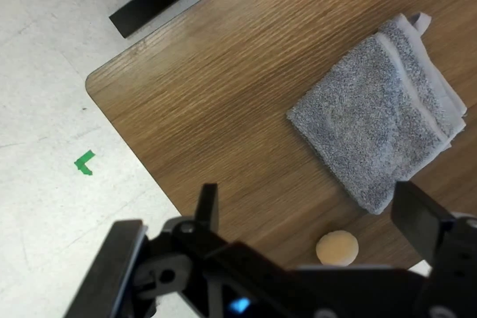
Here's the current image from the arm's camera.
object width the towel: 171 mm
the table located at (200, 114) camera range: 380 mm
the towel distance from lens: 394 mm
